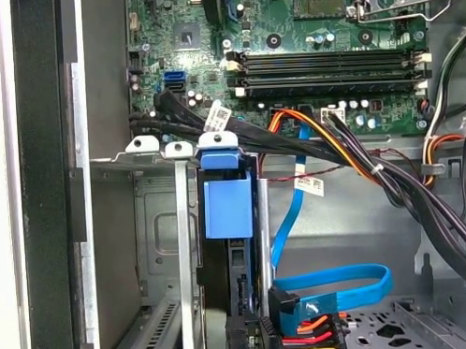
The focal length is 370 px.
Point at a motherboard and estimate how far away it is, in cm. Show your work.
Pixel: (259, 36)
Edges: (128, 48), (425, 48)
Apparent size = 425 - 128 = 297 px
True size ≈ 24.3 cm
Distance = focal length * true size / apparent size = 370 * 24.3 / 297 = 30.3 cm
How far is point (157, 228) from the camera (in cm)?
32.5
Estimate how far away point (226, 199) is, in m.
0.17
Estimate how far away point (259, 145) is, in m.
0.25
